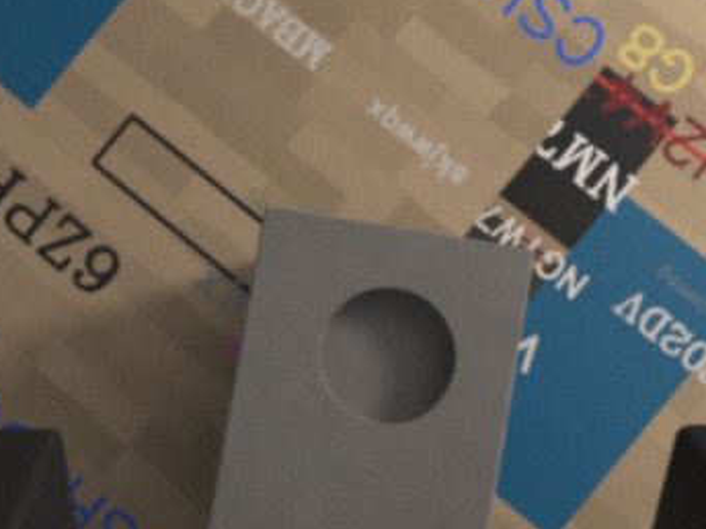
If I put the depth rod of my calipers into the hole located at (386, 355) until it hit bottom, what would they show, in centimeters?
0.6
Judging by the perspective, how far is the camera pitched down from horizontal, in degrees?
83
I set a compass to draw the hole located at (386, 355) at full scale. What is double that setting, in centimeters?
2.7
